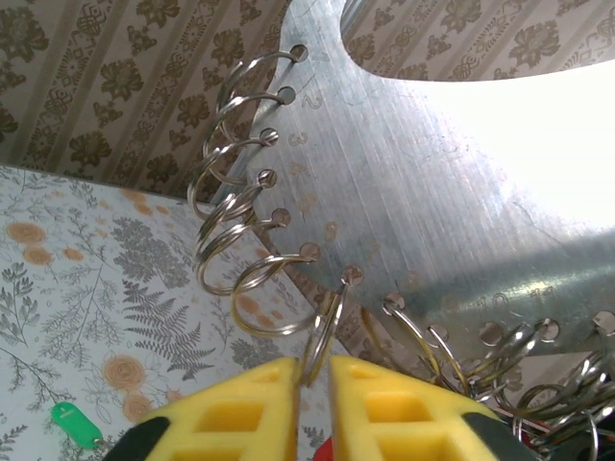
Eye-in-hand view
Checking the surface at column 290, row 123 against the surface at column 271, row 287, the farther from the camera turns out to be the surface at column 271, row 287.
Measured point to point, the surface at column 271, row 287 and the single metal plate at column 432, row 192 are 620 millimeters apart.
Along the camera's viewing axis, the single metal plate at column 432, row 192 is 74 millimeters out.
